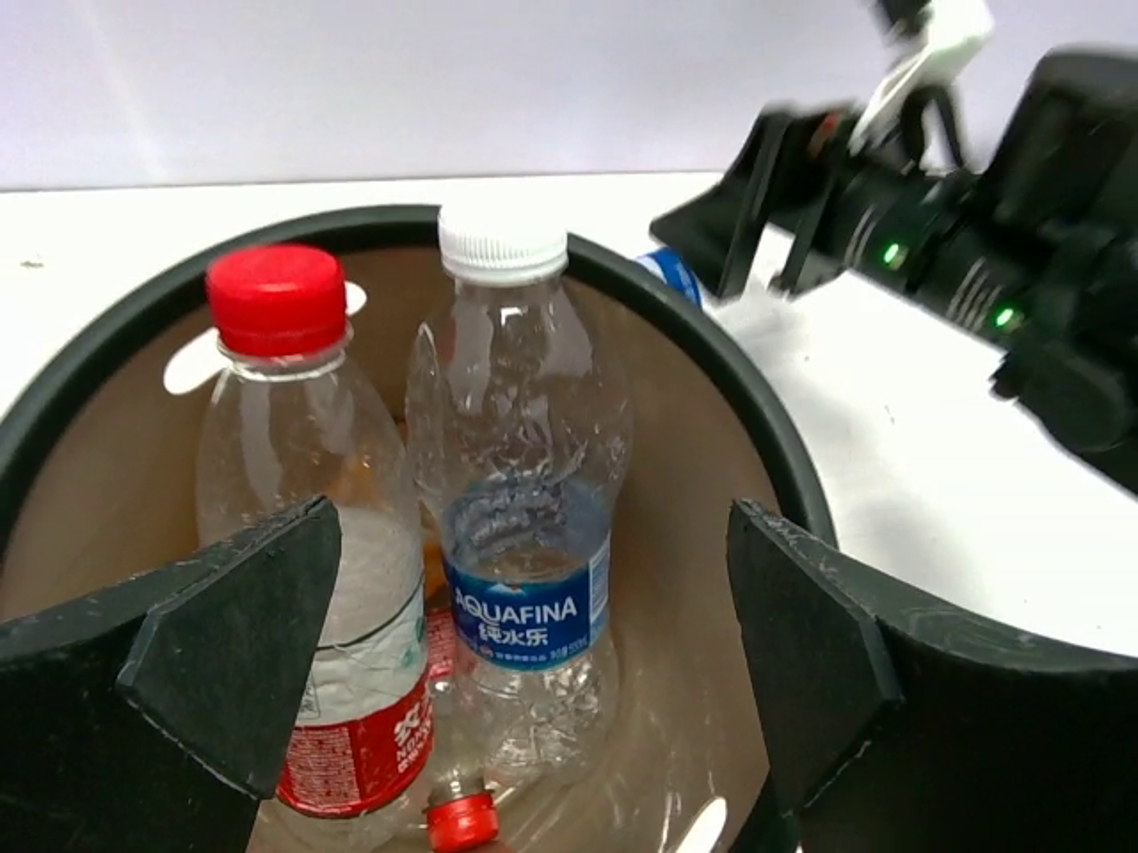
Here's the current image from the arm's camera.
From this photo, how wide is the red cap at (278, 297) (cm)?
Approximately 3.1cm.
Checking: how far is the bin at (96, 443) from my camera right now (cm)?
Approximately 16.9cm.
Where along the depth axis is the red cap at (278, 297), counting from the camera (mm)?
Approximately 157mm.
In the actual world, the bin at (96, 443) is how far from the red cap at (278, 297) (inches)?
Approximately 2.4in.
